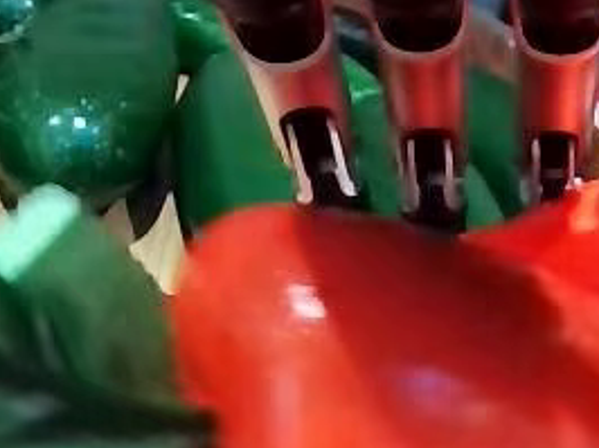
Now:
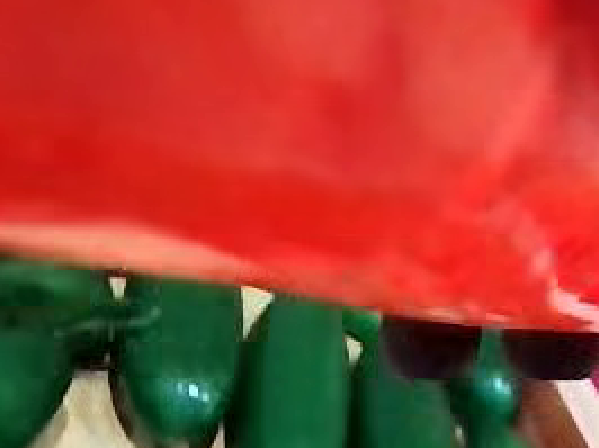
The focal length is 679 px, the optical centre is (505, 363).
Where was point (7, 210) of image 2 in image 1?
moved
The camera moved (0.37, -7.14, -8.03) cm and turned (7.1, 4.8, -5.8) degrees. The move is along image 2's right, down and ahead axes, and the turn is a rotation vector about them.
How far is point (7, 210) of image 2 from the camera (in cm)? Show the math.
Match in image 1: it moved, so can't triangulate
Estimated depth ≈ 5.3 cm
